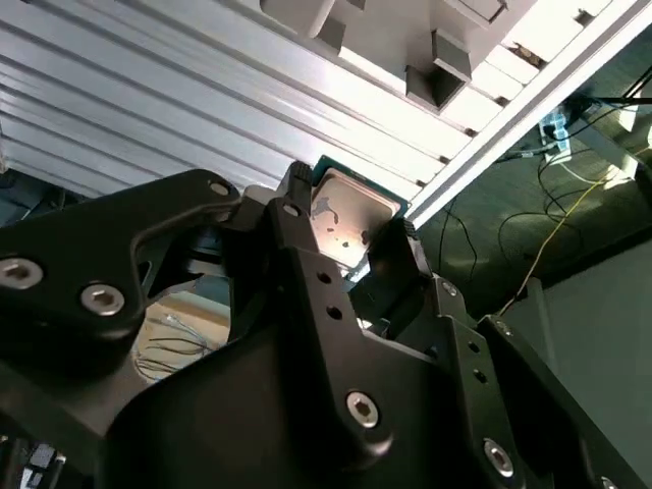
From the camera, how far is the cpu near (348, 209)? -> Close to 0.147 m.
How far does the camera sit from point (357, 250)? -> 0.157 m, roughly.
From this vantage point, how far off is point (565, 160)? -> Estimated at 1.326 m.
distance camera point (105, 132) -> 0.404 m or so.
